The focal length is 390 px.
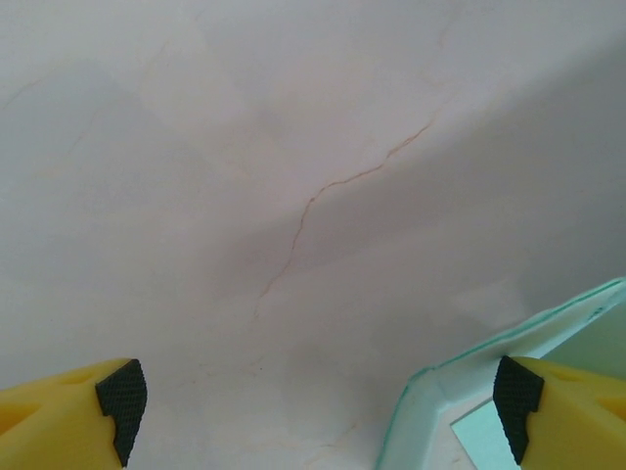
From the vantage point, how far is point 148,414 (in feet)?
0.603

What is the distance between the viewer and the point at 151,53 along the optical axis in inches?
9.48

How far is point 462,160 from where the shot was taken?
18.2 cm

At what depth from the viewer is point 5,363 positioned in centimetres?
20.8

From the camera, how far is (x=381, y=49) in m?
0.206

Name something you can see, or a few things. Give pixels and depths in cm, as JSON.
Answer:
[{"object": "paper box", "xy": [460, 377], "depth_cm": 15.9}]

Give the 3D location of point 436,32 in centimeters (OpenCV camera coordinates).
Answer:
(6.5, -10.6, 20.1)

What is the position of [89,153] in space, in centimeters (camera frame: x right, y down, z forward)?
(-13.6, -4.9, 23.2)

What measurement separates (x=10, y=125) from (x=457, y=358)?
303mm

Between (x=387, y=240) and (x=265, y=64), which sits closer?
(x=387, y=240)

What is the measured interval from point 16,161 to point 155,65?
10.9cm

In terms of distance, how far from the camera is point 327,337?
175 millimetres

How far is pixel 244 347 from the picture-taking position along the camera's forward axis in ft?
0.597

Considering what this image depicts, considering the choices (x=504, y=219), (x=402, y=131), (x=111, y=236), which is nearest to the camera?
(x=504, y=219)

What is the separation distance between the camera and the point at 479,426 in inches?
6.03

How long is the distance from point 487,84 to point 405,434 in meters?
0.166

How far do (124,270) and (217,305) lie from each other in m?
0.059

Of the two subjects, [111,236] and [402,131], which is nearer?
[402,131]
